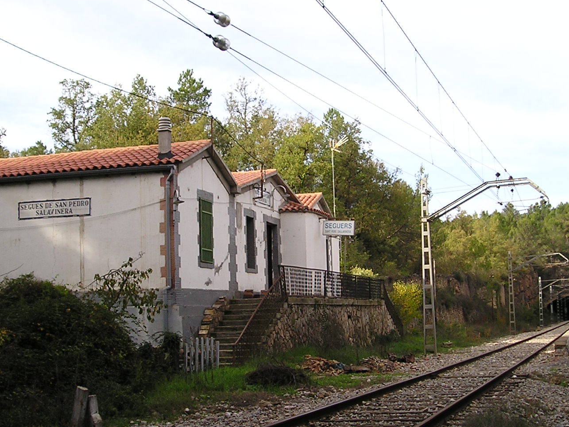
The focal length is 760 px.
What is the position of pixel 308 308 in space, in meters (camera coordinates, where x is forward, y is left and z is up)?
(23.75, -0.74, -2.97)

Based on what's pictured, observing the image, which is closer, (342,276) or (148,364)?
(148,364)

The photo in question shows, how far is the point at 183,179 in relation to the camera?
63.3ft

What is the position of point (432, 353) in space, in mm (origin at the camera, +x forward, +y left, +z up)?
(27417, -5311, -5040)

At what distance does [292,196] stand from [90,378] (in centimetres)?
1651

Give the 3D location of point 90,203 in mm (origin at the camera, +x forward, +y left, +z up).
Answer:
(19272, 4939, 263)

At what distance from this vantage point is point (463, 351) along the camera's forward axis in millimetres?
29397

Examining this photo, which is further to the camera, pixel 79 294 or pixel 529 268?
pixel 529 268

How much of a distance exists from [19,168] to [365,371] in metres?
10.6

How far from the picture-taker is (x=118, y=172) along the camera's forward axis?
18973 mm

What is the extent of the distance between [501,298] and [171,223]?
166 feet

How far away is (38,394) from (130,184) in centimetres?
849

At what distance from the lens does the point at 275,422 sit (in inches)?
383

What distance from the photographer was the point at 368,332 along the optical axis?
29.5m

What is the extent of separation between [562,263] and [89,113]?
159 feet

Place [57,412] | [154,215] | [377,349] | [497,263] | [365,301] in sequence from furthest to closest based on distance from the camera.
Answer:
[497,263]
[365,301]
[377,349]
[154,215]
[57,412]

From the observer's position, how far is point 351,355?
22066 millimetres

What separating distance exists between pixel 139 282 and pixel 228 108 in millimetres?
36734

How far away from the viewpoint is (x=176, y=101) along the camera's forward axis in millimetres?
58386

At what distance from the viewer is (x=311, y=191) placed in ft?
152

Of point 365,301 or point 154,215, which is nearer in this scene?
point 154,215

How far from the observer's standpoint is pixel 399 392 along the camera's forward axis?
46.5 ft

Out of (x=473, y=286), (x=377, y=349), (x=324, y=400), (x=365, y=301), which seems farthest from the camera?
(x=473, y=286)
